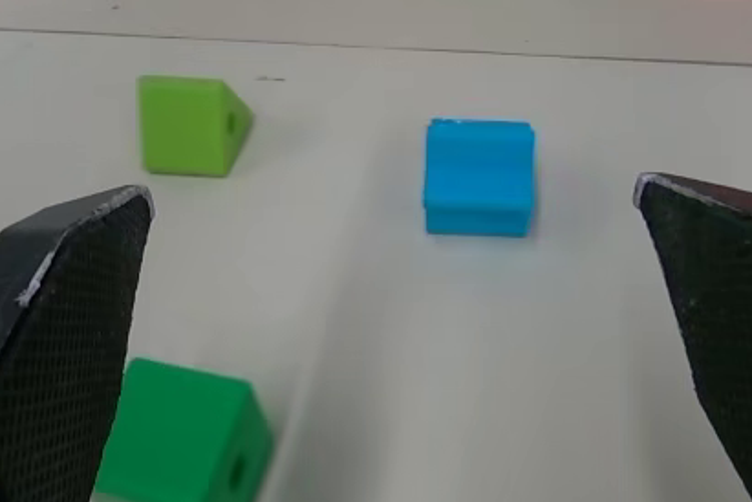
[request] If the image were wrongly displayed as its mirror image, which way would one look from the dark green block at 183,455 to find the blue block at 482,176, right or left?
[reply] left
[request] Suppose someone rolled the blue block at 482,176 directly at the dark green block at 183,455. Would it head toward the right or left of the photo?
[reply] left
